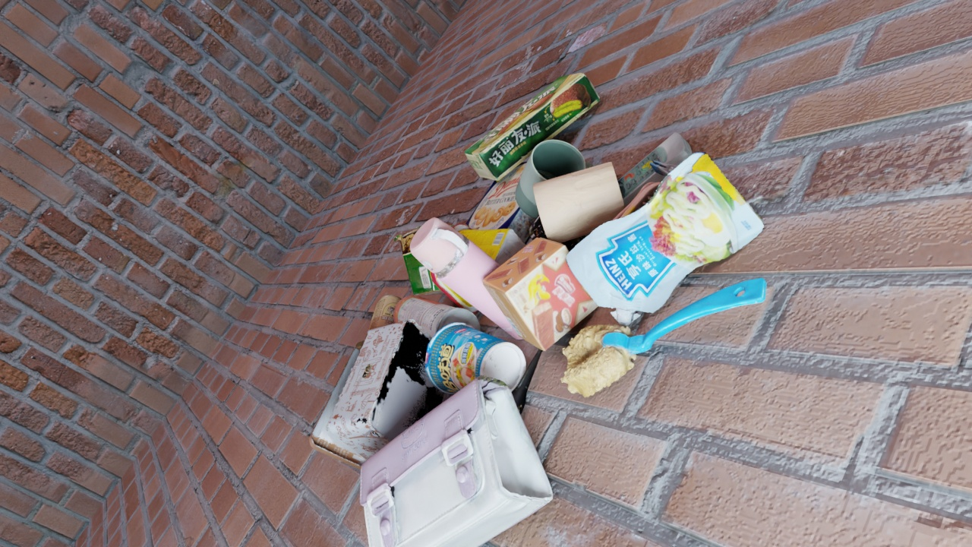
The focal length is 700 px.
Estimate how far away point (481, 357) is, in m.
0.84
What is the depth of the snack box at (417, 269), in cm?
114.5
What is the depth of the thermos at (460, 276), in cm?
90.5
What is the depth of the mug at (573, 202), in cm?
90.9
